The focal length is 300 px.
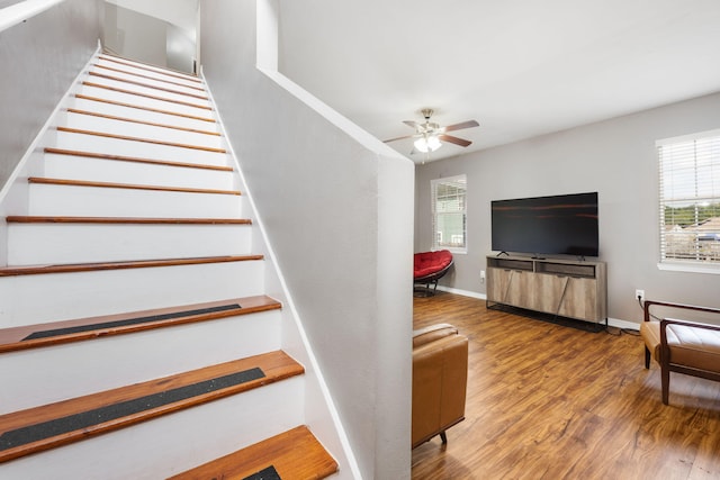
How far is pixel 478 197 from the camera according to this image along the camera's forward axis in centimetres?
553

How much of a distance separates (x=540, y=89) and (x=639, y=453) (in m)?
3.09

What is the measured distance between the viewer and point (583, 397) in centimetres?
225

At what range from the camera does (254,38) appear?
181 cm

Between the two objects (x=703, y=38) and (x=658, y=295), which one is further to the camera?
(x=658, y=295)

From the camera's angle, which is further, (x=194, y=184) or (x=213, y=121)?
(x=213, y=121)

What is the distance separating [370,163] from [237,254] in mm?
1152

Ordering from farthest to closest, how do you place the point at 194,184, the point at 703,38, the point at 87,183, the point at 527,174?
1. the point at 527,174
2. the point at 703,38
3. the point at 194,184
4. the point at 87,183

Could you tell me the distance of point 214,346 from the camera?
3.89 ft

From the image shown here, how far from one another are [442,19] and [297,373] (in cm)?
243

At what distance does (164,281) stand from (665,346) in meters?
3.19

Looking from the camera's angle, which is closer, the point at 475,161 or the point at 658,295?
the point at 658,295

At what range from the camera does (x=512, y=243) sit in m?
4.73

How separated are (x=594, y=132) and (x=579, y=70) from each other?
1.74 meters

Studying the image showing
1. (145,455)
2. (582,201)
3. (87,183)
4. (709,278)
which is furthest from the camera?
(582,201)

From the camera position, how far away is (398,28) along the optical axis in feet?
7.38

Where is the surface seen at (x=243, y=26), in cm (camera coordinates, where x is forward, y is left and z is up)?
(201, 77, 142)

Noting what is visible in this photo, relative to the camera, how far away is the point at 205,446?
0.96 m

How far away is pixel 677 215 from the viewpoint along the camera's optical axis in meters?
3.40

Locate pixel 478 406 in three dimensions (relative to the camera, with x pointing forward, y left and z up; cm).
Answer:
(213, -84, -117)

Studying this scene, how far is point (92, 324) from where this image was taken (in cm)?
109

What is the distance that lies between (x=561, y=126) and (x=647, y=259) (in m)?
2.00

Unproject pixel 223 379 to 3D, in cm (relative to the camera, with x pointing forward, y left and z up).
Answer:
(106, 48, -49)
